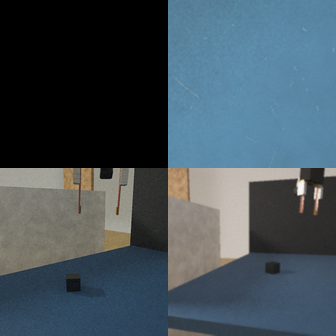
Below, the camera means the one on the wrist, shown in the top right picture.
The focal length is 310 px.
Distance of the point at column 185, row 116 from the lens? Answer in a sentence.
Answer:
In this image, the depth of the point at column 185, row 116 is roughly 0.348 metres.
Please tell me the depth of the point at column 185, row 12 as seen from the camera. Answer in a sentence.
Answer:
In camera coordinates, the point at column 185, row 12 has a depth of 0.315 metres.
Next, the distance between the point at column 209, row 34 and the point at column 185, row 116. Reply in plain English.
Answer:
Straight-line distance, the point at column 209, row 34 to the point at column 185, row 116: 0.094 metres.
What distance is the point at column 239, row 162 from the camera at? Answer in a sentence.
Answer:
In this image, the depth of the point at column 239, row 162 is roughly 0.355 metres.
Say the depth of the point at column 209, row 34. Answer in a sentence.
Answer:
The point at column 209, row 34 appears at a camera distance of 0.318 metres.
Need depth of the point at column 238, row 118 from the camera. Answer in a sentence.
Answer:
The point at column 238, row 118 lies at roughly 0.339 metres from the camera.
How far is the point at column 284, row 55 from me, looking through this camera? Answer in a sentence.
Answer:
The scene depth at the point at column 284, row 55 is 0.311 metres.
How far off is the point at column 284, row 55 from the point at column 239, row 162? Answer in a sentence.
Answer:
distance from the point at column 239, row 162 to the point at column 284, row 55 is roughly 0.135 metres
